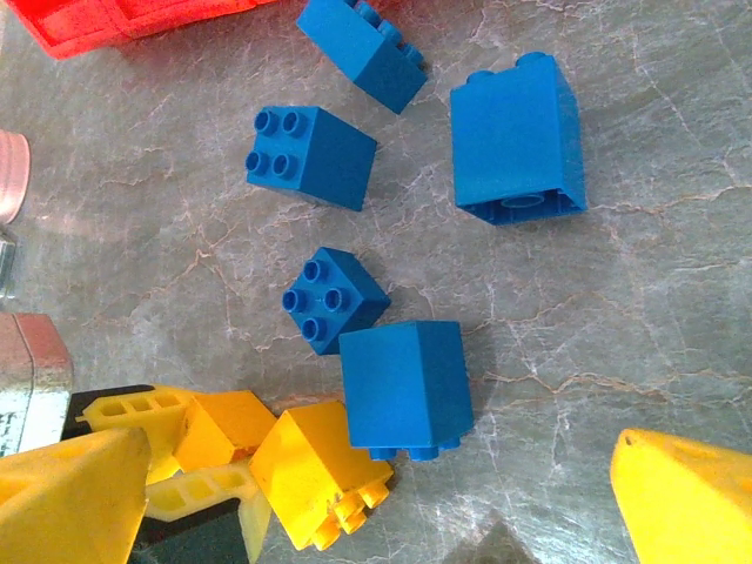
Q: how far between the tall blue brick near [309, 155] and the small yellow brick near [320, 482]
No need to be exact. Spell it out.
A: Twelve centimetres.
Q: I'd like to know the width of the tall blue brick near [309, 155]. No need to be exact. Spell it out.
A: Three centimetres.
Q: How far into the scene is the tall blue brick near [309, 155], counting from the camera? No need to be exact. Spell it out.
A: Seventeen centimetres.
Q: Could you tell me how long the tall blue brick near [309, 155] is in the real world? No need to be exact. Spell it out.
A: Five centimetres.
